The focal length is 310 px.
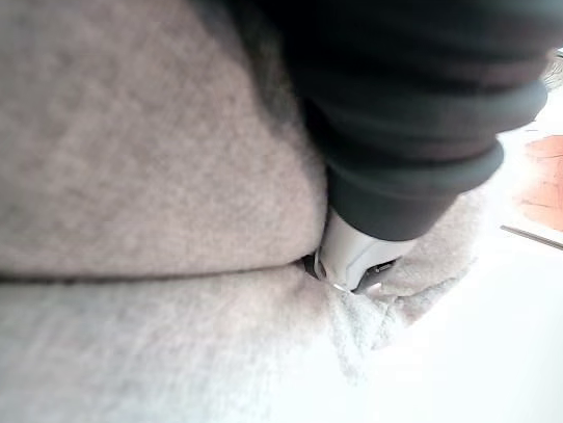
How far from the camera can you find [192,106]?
5.8 centimetres

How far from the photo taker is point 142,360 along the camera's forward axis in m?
0.062

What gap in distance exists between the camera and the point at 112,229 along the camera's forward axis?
0.061 meters

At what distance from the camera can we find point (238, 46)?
0.189ft

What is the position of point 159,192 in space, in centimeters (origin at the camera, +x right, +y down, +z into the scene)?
(-2.4, -0.4, 6.2)

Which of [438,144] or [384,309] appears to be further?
[384,309]

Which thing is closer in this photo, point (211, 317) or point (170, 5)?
point (170, 5)

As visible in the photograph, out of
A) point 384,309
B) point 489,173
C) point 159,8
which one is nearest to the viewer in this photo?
point 159,8

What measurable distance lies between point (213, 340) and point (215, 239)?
0.022 m

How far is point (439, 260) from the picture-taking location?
0.277 ft

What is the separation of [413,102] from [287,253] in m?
0.042

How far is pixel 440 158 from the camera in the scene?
67 mm

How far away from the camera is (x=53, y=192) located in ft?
0.172

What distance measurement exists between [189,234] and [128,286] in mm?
17

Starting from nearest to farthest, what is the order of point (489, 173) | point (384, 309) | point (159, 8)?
point (159, 8) < point (489, 173) < point (384, 309)

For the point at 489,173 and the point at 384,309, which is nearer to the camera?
the point at 489,173

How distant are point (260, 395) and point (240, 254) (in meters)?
0.034

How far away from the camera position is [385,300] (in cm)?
9.4

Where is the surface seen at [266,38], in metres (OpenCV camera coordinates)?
(-0.003, -0.033, 0.061)

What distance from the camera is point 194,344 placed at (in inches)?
2.66

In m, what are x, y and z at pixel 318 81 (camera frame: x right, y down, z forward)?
(0.008, -0.027, 0.064)

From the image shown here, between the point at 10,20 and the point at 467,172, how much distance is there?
0.274 feet

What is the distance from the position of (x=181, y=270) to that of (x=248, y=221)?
0.019 m
